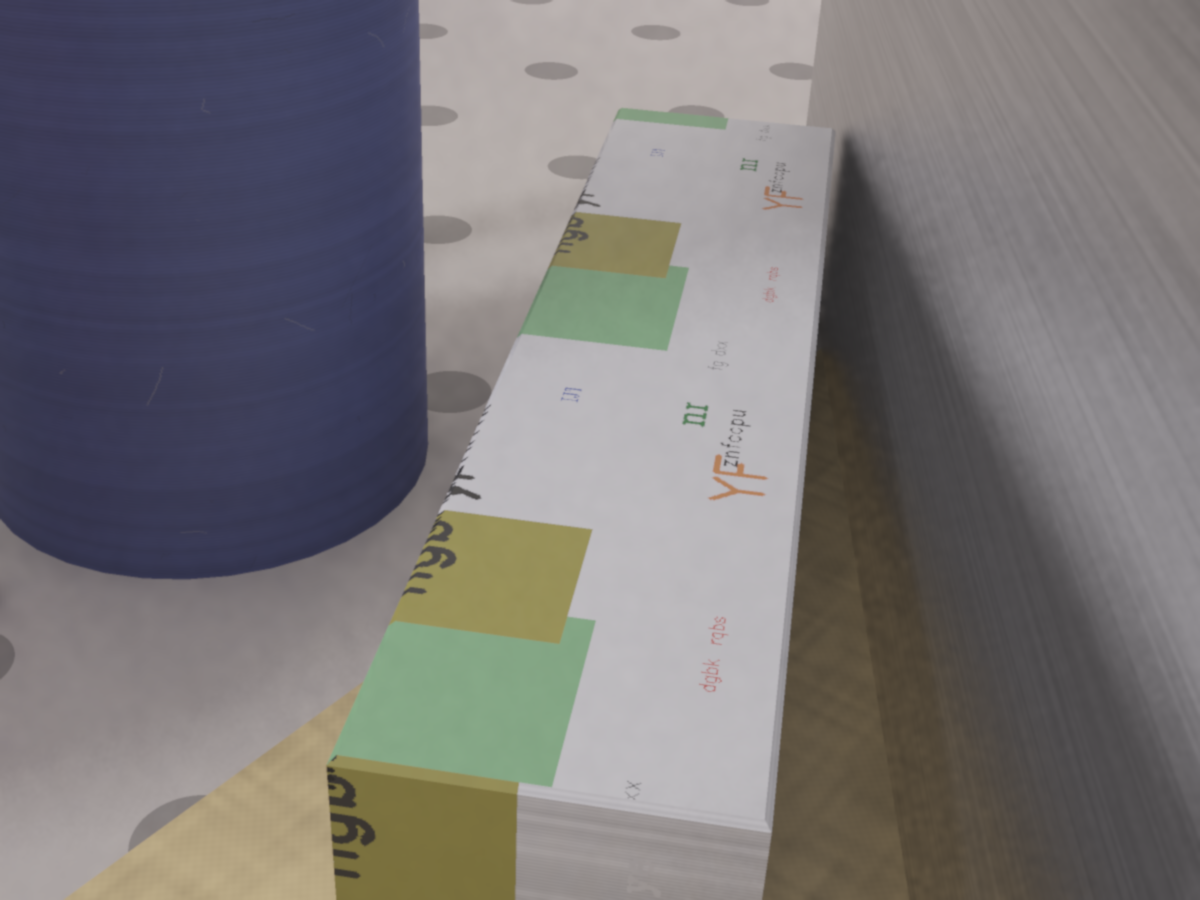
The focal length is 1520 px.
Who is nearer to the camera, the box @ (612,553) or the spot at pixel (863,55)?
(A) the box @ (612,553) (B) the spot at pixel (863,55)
A
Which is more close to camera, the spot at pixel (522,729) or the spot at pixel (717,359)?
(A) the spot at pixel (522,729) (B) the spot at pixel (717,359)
A
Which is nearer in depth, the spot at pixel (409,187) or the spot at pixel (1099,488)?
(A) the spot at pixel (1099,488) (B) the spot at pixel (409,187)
A
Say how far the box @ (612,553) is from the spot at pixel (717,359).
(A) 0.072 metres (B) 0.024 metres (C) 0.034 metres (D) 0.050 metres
D
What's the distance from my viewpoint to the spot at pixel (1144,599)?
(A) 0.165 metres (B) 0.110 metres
B
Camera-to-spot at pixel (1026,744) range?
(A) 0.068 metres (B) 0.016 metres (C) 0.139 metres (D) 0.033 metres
C
